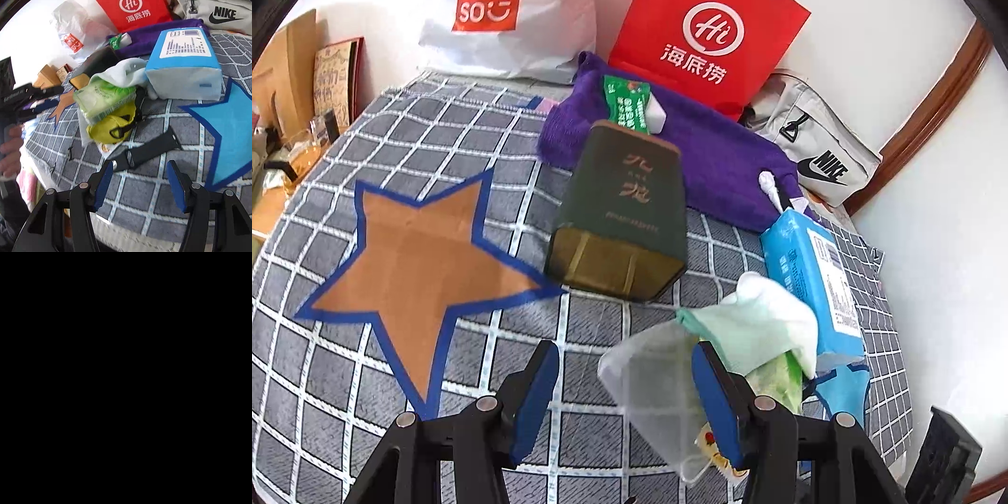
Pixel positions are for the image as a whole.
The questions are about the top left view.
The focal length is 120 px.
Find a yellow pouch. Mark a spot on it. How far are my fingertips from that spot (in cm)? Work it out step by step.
Where the fingertips would meet: pixel (141, 164), depth ≈ 12.9 cm
Yellow pouch: pixel (112, 126), depth ≈ 13.8 cm
Ahead = object depth - fingertip depth = 13.8 - 12.9 = 0.9 cm
Right of the fingertips ≈ -3.3 cm
Down from the fingertips ≈ -4.3 cm
Distance = √(ahead² + right² + down²) = √(0.9² + (-3.3)² + (-4.3)²) = 5.5 cm
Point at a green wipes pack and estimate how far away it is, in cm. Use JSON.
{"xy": [102, 99], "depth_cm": 13.3}
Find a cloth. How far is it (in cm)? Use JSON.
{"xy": [125, 72], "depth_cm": 13.9}
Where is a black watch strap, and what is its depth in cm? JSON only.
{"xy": [151, 149], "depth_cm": 13.8}
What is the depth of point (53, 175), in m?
0.184
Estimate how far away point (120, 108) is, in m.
0.145
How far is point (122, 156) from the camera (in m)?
0.148
